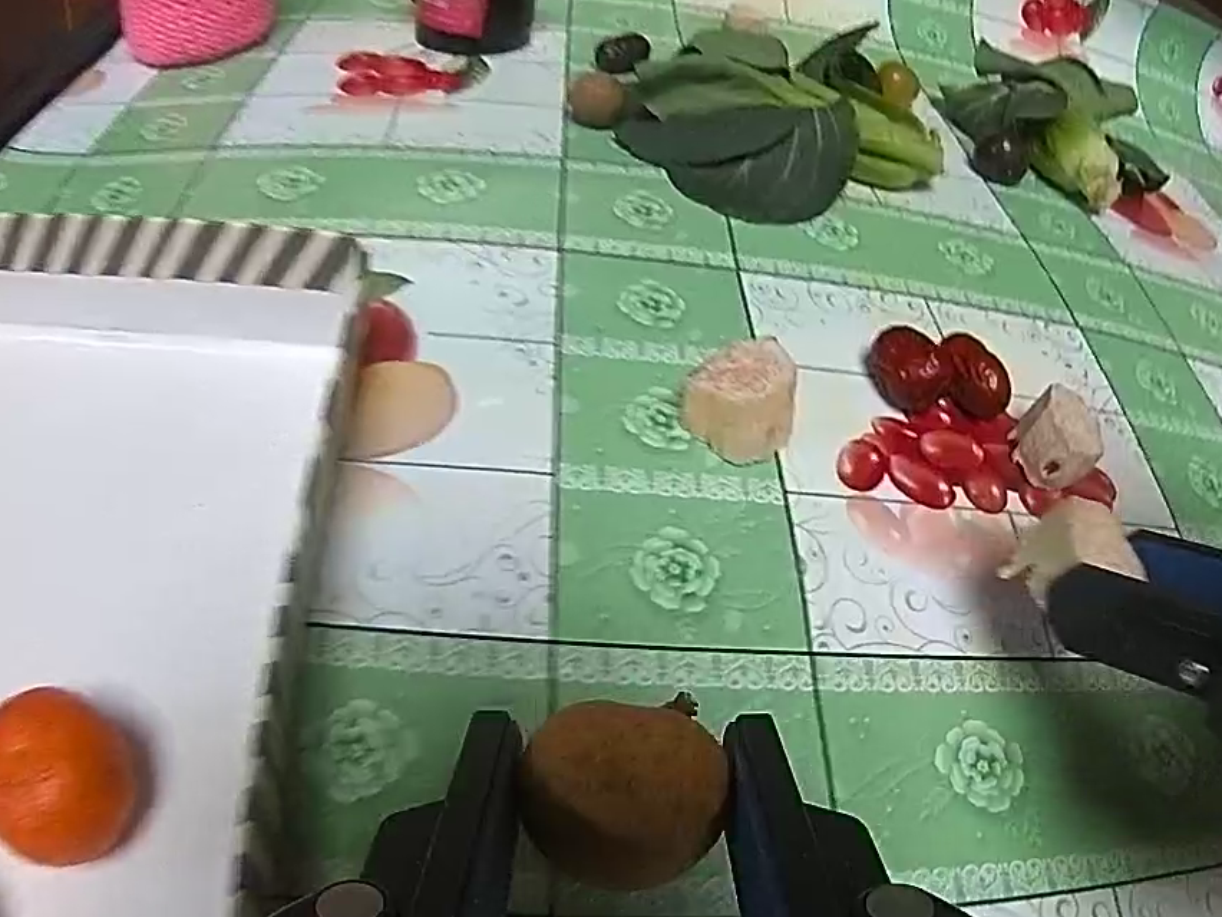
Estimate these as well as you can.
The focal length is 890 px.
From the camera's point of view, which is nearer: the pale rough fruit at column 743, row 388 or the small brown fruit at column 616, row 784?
the small brown fruit
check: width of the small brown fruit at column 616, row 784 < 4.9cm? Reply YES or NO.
YES
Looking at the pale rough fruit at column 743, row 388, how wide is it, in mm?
28mm
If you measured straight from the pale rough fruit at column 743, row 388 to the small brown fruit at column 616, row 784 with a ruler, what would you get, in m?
0.136m
